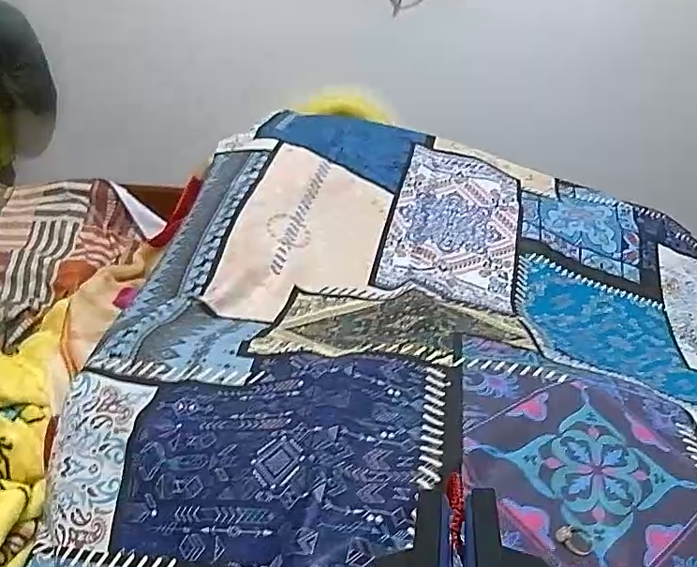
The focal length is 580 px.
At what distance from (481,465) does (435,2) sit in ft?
4.274

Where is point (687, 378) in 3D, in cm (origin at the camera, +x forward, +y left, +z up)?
(57.1, -38.5, -10.2)

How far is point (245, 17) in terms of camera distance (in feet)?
4.530

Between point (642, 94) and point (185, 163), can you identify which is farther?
point (185, 163)

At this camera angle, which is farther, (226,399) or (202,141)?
(202,141)

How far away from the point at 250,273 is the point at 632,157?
4.269 ft

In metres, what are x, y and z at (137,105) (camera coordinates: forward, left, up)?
(1.504, 0.609, 0.508)

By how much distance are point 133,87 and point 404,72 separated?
745mm

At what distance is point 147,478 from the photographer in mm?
332

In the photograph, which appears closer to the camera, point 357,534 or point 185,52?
point 357,534

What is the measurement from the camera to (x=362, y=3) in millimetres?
1349

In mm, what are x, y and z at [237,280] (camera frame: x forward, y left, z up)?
(571, 111, 5)

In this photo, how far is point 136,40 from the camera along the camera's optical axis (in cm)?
141.4

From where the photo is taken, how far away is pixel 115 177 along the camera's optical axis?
160.8cm

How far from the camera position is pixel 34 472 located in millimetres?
389

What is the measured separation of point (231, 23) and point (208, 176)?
0.884m

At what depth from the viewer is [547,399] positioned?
37.8 cm

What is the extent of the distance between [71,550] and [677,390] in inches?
22.62

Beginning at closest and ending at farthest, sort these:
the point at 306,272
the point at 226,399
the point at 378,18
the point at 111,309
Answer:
the point at 226,399, the point at 111,309, the point at 306,272, the point at 378,18

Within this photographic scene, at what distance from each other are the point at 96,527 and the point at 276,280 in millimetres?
326

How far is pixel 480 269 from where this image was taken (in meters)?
0.687

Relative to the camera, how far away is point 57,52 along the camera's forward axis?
1424 mm

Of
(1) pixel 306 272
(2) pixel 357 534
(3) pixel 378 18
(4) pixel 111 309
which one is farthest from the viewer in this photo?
(3) pixel 378 18
